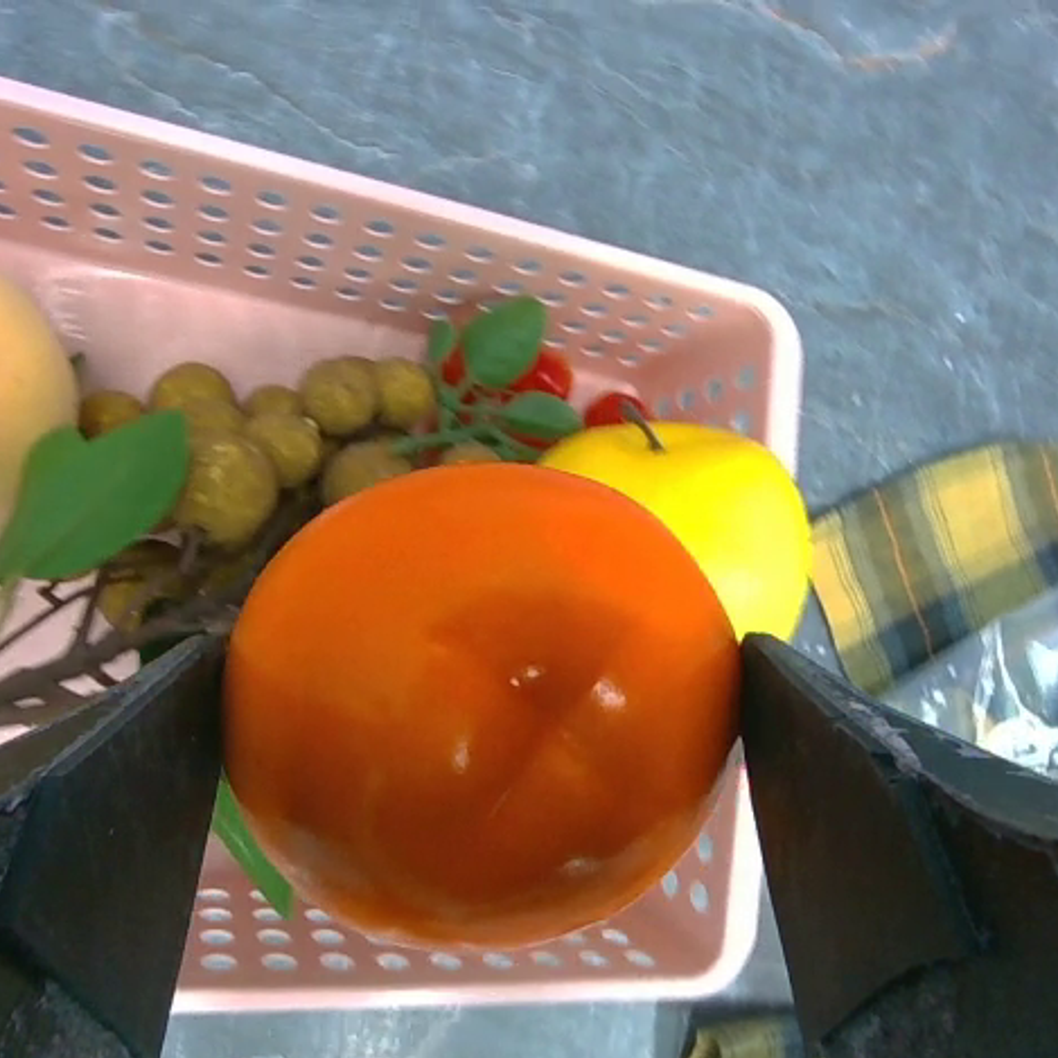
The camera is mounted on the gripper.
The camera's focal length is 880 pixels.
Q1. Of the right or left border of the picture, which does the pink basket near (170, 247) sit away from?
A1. right

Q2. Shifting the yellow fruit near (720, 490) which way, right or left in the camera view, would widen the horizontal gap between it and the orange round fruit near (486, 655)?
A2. right

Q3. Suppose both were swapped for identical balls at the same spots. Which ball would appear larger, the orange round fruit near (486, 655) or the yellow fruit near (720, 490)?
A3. the orange round fruit

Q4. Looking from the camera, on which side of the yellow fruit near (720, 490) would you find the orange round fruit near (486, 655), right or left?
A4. left

